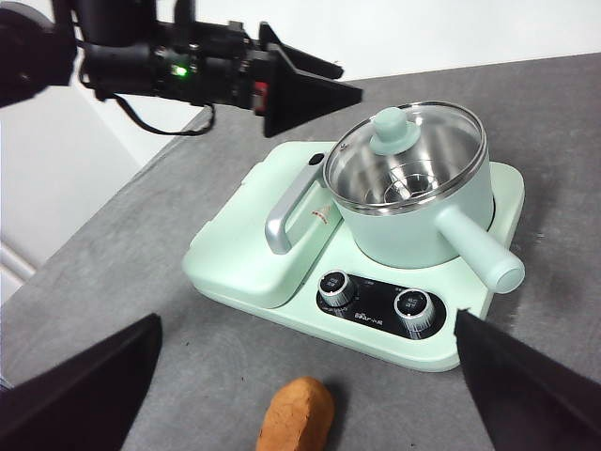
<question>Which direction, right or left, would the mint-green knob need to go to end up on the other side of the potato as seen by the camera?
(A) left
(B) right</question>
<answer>A</answer>
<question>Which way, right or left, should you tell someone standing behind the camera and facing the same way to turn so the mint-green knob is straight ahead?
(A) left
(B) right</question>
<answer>B</answer>
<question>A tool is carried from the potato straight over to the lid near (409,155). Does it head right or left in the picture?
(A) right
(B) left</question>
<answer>A</answer>
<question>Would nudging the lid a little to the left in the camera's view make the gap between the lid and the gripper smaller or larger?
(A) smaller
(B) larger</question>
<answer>A</answer>
